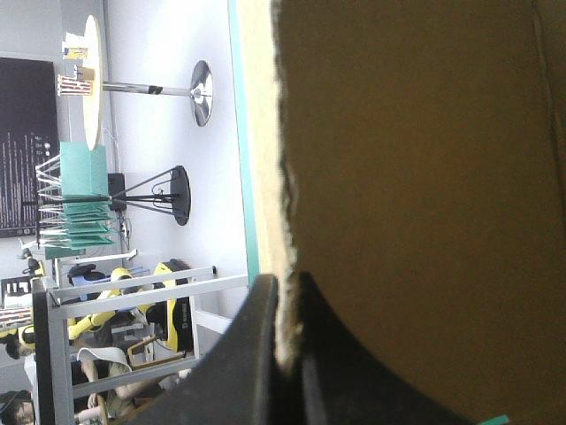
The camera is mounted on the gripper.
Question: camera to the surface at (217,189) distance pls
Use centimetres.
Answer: Roughly 280.6 centimetres.

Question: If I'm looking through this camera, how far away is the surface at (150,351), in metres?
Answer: It's about 3.325 metres away.

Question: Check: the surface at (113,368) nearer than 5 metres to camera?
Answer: Yes.

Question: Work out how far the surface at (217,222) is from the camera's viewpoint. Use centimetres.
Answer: Estimated at 281.1 centimetres.

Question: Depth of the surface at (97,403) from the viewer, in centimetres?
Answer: Maybe 279.2 centimetres.

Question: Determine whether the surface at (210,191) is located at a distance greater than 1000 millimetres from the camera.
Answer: Yes.

